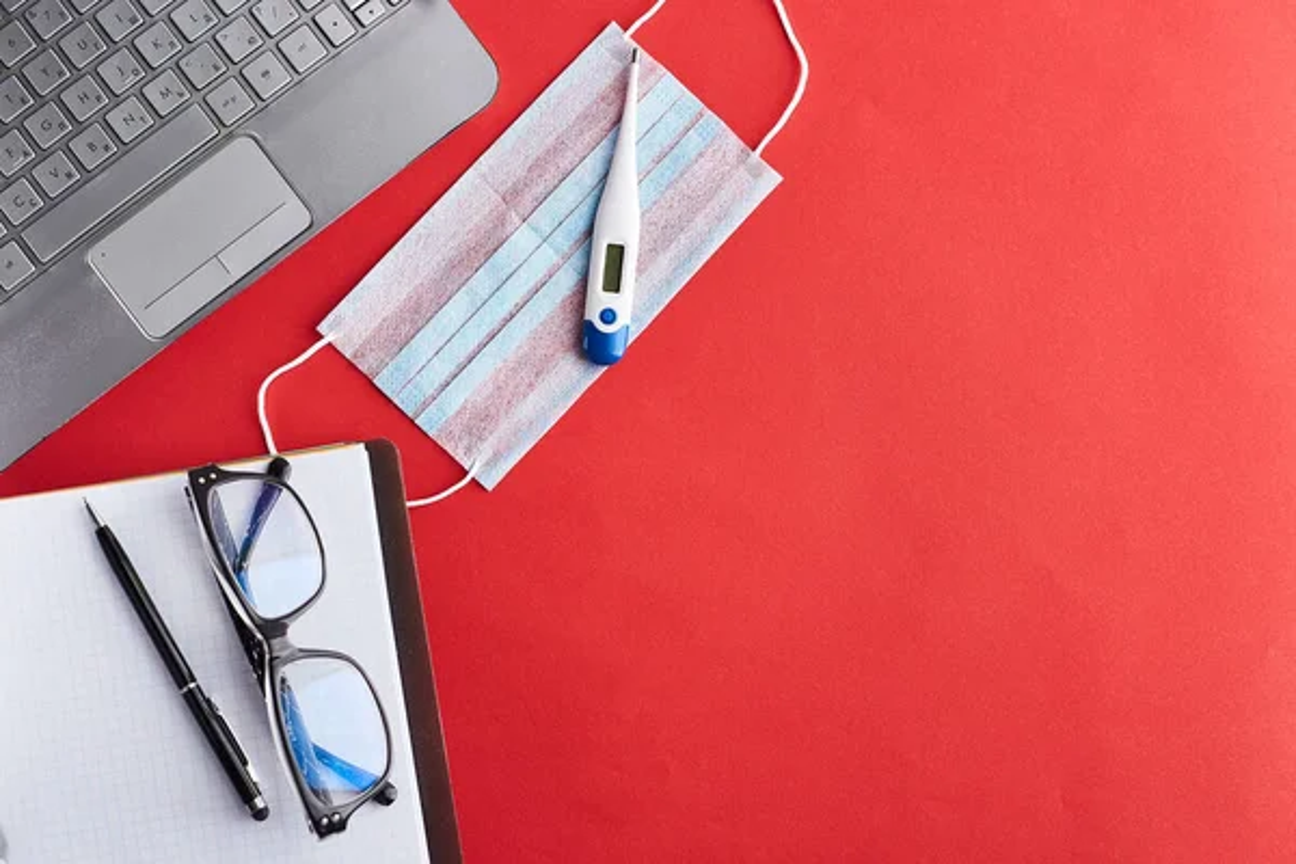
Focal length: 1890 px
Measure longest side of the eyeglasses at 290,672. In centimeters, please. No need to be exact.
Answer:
14 centimetres
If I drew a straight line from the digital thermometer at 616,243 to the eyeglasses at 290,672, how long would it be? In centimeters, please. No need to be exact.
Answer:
22 centimetres
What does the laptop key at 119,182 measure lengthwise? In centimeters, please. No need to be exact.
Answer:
9 centimetres
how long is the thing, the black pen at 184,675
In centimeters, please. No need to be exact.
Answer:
14 centimetres
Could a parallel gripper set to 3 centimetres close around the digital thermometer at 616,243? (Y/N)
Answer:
Y
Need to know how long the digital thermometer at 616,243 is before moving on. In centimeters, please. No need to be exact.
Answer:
13 centimetres
